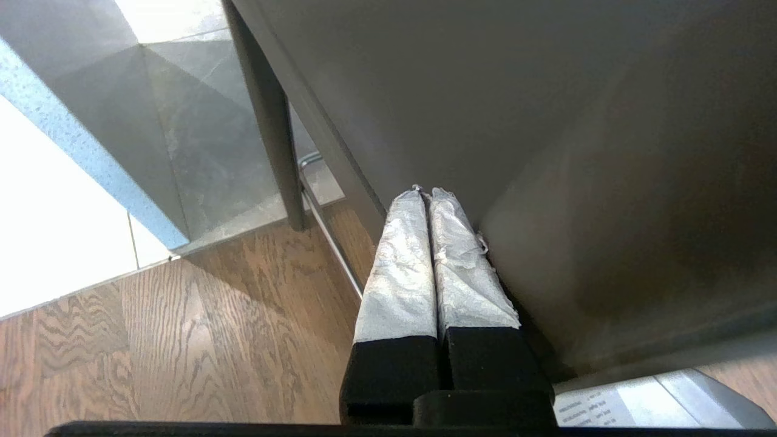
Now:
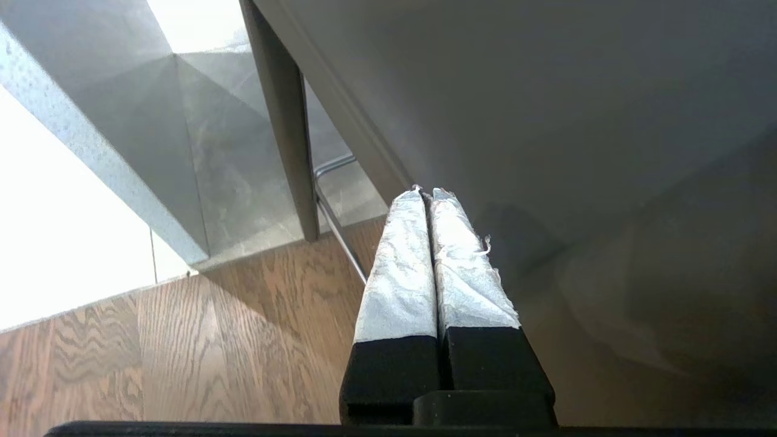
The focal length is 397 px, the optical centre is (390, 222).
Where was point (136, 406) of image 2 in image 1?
[127, 387]
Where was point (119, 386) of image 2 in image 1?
[108, 370]
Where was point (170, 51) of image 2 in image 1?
[136, 41]
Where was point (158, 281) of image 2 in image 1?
[140, 267]
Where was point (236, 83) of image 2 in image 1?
[206, 71]
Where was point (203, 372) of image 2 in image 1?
[190, 351]
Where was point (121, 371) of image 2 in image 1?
[109, 355]
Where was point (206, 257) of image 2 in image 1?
[187, 241]
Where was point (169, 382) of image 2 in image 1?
[157, 363]
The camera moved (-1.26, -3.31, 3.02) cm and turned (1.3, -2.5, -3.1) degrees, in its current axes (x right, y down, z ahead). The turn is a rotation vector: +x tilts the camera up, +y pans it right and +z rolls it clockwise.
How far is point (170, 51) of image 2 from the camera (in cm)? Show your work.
Match in image 1: (136, 41)
Lens distortion: small
Without the rotation = (136, 41) rotated by (-1.3, 2.5, 3.1) degrees = (172, 44)
Disparity in y = 44 − 51 = -7 px, too small to triangulate
Depth by eye ≈ 97.9 cm
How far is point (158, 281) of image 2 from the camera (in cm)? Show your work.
Match in image 1: (140, 267)
Lens distortion: small
Without the rotation = (140, 267) rotated by (-1.3, 2.5, 3.1) degrees = (161, 262)
Disparity in y = 262 − 281 = -19 px
Pixels from centre = 262 − 222 = 40 px
Depth = (focal length × move down − pixels from centre × move ahead) ÷ disparity = (397 × (-3.31) − 40 × 3.02) ÷ (-19) = (-1314.07 − 120.8) ÷ (-19) = -1434.87 ÷ (-19) = 75.5 cm
